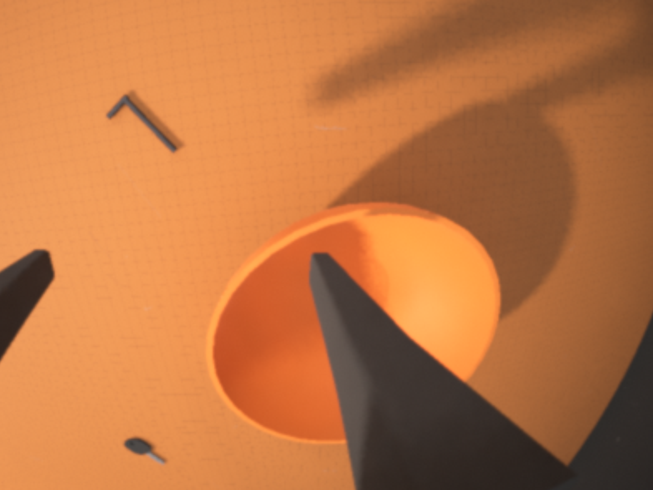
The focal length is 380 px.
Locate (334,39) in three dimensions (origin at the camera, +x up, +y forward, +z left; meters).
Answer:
(0.101, 0.172, -0.008)

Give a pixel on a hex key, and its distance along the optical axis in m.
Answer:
[143, 118], 0.168 m

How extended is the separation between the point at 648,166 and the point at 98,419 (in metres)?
0.51

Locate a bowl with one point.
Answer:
[391, 264]

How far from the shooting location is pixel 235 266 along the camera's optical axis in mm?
216

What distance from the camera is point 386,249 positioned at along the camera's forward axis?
0.22 metres

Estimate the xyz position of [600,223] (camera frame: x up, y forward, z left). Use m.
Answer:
(0.008, 0.260, -0.225)

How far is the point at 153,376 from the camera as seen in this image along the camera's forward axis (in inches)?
9.63

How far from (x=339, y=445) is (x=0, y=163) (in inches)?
13.26

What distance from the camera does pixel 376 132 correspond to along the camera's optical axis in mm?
197

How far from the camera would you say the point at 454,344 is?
0.22 metres

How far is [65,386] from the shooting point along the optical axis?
0.24 metres

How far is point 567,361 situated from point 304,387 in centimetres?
27.4

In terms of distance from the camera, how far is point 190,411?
265mm

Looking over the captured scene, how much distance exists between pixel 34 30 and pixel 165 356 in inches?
8.71

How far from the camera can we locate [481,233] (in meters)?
0.24
